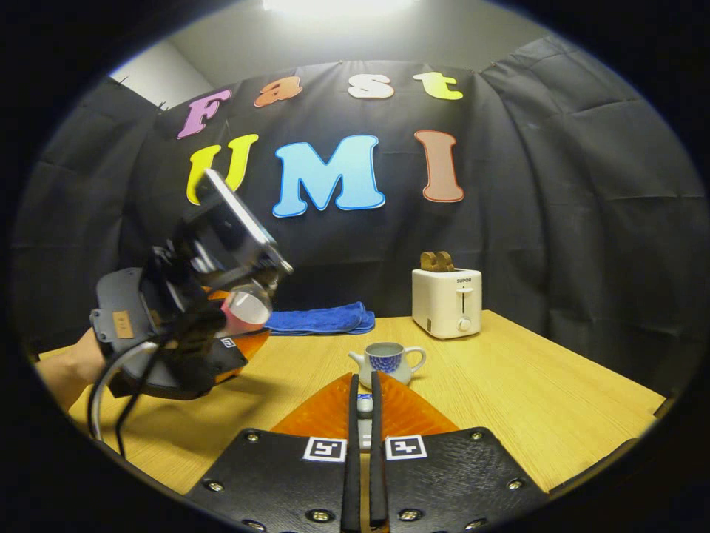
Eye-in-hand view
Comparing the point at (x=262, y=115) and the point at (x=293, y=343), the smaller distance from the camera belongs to the point at (x=293, y=343).
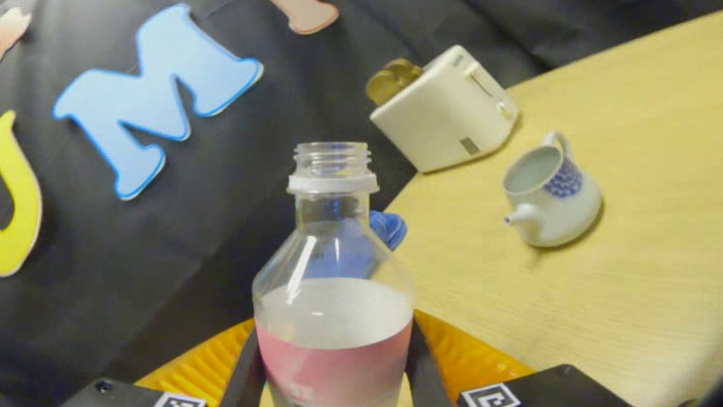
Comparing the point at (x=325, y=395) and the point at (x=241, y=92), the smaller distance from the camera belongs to the point at (x=325, y=395).
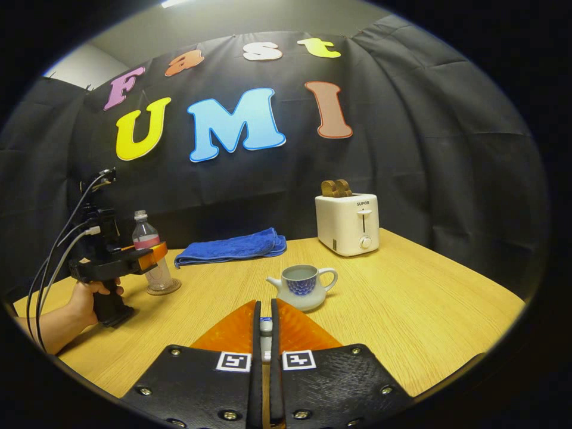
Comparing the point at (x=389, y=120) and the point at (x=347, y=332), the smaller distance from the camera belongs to the point at (x=347, y=332).
